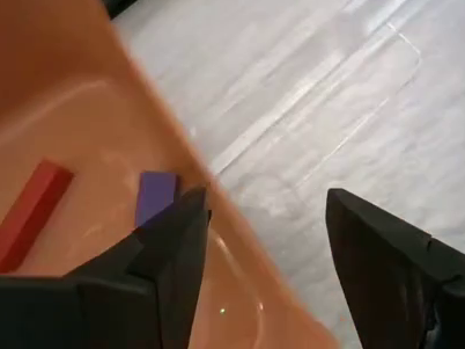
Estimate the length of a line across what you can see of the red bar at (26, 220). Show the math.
Actual span ≈ 2.5 cm
Edge pixels: (9, 210), (41, 230)
Span in pixels = √((41 - 9)² + (230 - 210)²) = 38 px
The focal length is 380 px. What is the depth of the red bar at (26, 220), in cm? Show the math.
Distance = focal length × actual span / span in pixels = 380 × 2.5 / 38 = 25.0 cm
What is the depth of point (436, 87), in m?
0.27
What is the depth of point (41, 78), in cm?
26.1
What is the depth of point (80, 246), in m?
0.26
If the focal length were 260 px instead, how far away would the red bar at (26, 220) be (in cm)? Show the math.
Distance = focal length × actual span / span in pixels = 260 × 2.5 / 38 = 17.1 cm
